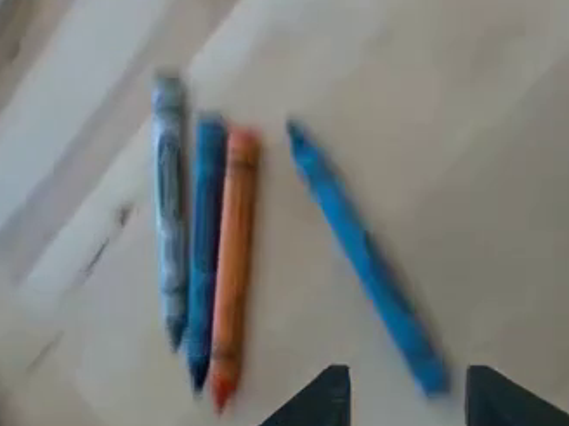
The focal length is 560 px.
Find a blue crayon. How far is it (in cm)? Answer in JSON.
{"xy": [205, 241], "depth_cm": 18.1}
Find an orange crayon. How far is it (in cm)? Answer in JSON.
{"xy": [233, 260], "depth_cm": 17.8}
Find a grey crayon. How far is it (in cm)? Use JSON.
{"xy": [170, 208], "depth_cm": 18.7}
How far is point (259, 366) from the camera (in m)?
0.184
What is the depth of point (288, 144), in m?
0.173
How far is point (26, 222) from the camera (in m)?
0.222
